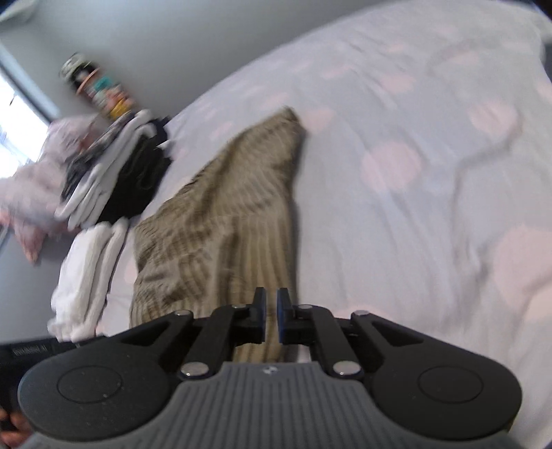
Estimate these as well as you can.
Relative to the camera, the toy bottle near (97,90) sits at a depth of 147.8 cm.
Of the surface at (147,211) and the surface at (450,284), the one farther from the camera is the surface at (147,211).
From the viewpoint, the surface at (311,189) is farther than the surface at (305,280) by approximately 6.4 cm.
